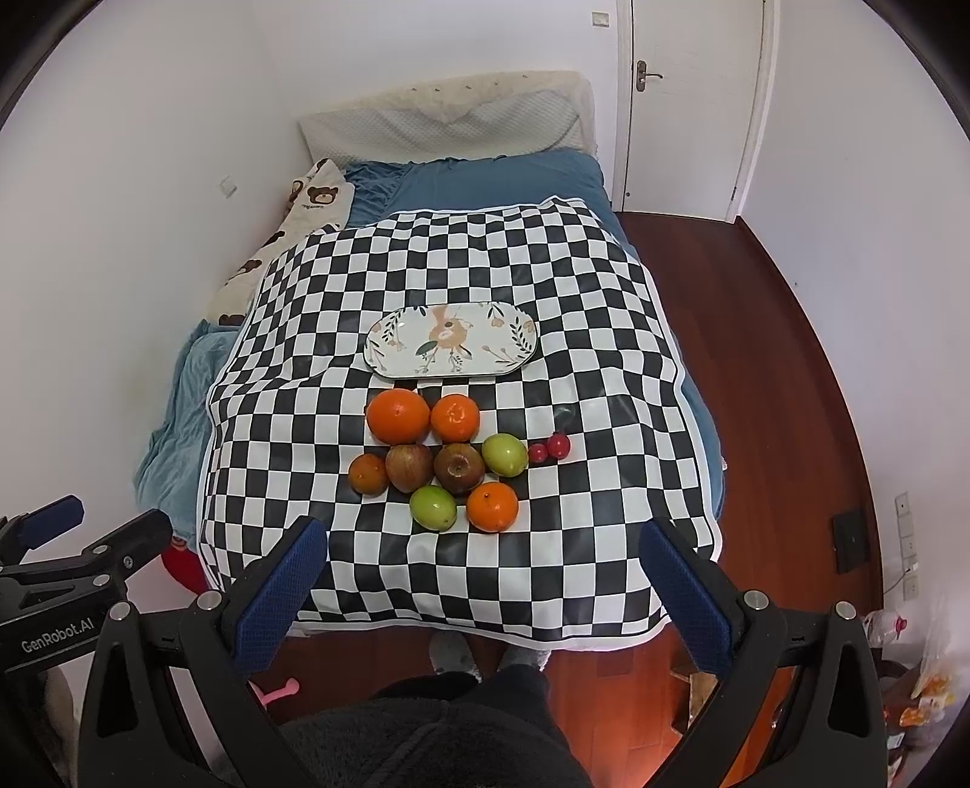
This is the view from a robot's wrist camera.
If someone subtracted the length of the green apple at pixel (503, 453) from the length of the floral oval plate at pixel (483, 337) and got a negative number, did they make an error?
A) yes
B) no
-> A
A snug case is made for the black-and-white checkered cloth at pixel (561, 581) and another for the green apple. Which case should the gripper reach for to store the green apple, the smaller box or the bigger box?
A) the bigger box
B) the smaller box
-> B
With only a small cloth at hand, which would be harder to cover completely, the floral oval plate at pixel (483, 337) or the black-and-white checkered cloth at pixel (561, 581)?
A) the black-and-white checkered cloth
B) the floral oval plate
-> A
